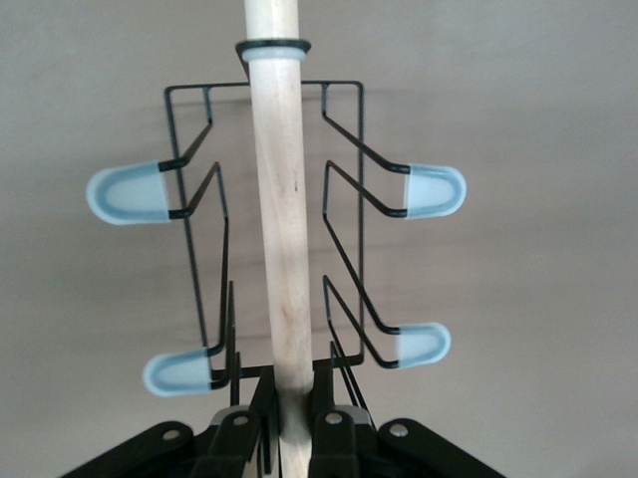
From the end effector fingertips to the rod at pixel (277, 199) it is 87 millimetres.
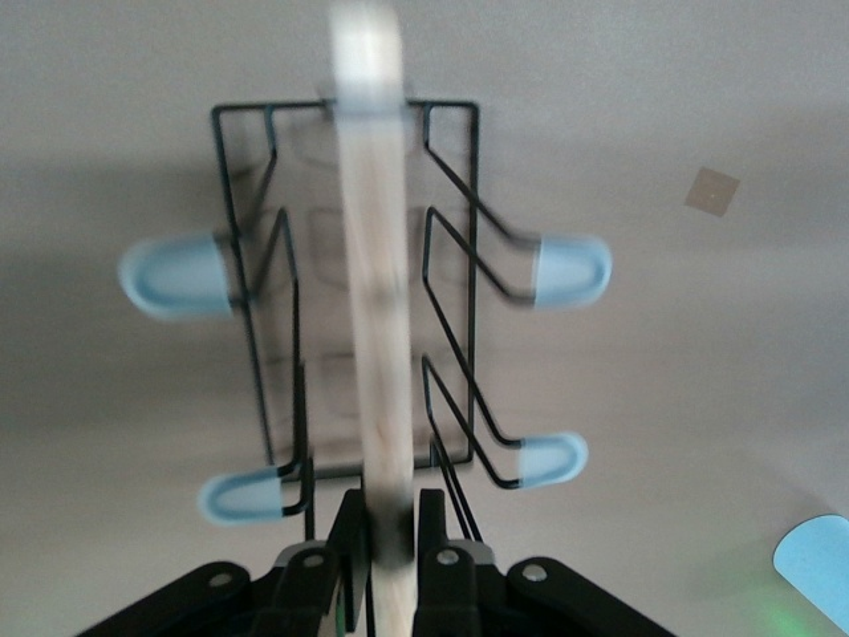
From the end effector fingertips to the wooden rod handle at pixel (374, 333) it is 72 millimetres.
